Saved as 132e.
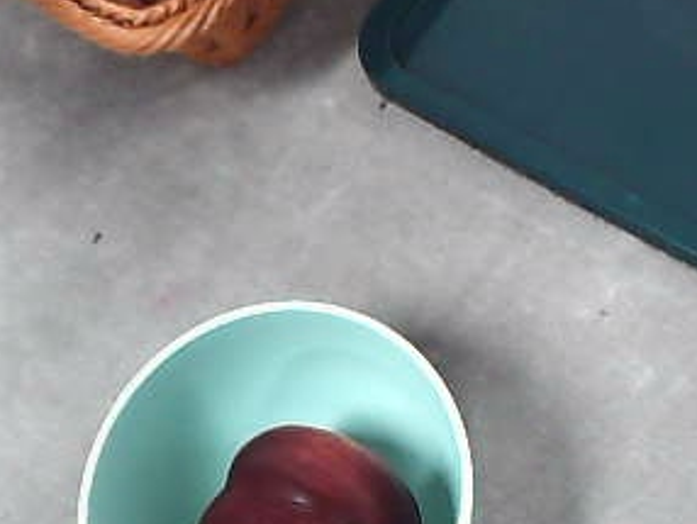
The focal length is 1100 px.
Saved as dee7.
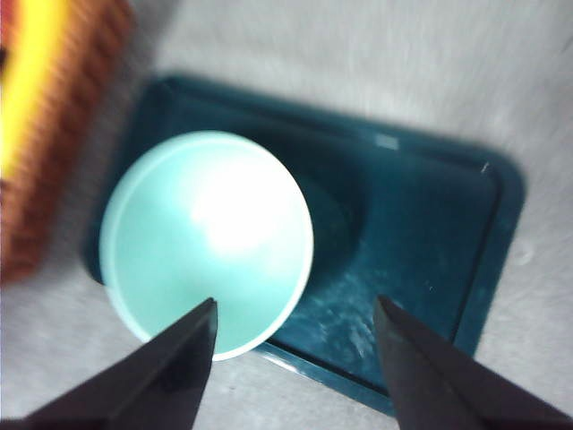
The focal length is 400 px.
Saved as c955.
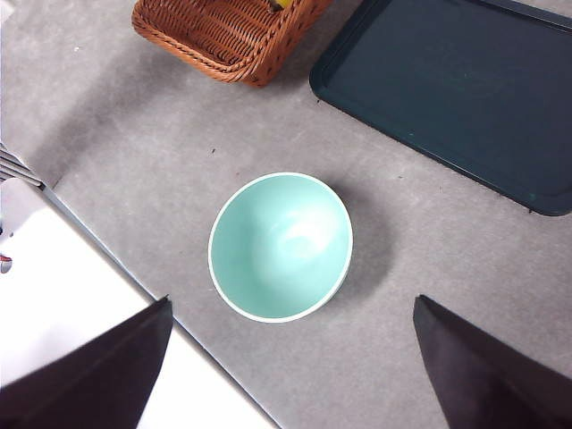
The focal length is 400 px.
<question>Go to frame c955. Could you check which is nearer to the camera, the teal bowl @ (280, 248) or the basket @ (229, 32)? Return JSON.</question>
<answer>{"answer": "teal bowl"}</answer>
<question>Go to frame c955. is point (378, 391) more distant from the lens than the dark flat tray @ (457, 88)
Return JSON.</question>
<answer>{"answer": false}</answer>
